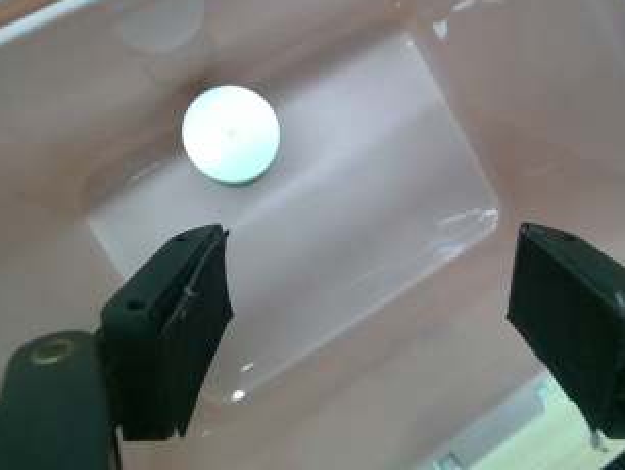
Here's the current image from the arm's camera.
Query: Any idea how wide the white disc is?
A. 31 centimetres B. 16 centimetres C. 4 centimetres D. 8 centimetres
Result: C
